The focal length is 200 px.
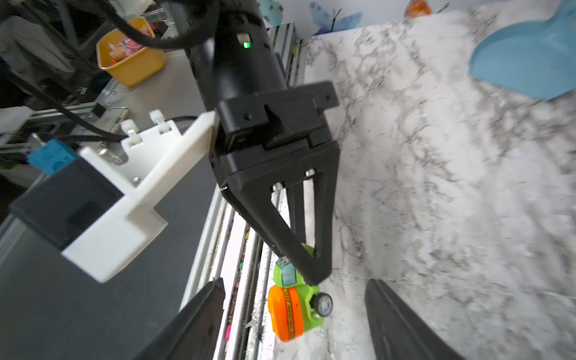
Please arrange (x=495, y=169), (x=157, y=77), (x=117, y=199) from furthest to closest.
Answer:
(x=157, y=77) > (x=495, y=169) > (x=117, y=199)

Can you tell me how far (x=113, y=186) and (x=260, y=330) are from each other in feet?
0.817

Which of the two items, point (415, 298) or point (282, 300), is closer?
point (282, 300)

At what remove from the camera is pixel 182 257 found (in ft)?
1.014

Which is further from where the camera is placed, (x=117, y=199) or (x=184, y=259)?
(x=184, y=259)

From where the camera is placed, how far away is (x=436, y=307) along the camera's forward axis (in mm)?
217

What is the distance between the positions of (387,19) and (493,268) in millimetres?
568

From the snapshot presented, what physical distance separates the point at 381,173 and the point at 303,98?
0.788ft

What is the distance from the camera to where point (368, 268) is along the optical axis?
0.817ft

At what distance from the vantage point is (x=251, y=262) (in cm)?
28.6

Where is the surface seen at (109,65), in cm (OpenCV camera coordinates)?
(-52.3, -30.7, 58.2)

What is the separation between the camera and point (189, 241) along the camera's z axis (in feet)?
1.046

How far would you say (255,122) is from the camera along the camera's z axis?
9.2cm

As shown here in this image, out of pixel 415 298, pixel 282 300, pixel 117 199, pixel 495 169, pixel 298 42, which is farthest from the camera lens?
pixel 298 42

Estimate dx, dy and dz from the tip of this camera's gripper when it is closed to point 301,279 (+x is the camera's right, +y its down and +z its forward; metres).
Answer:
(0.007, 0.010, 0.035)

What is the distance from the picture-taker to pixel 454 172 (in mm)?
278

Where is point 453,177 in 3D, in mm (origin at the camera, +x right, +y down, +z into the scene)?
(225, -1, 275)

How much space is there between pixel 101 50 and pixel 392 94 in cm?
80.5

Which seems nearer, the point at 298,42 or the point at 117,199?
the point at 117,199

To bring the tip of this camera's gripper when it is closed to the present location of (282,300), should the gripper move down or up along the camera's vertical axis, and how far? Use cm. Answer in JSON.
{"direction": "down", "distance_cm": 2.0}

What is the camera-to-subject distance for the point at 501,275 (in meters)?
0.217

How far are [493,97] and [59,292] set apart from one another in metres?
0.764

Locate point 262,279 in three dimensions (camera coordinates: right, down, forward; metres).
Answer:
(-0.039, 0.132, 0.284)

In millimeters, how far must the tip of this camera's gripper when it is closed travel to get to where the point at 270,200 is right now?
42

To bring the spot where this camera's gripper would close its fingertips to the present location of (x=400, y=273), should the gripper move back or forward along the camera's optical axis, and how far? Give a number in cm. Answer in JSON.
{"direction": "forward", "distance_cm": 14.4}

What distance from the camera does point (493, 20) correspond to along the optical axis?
393 millimetres

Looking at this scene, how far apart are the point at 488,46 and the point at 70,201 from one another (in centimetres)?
56.1
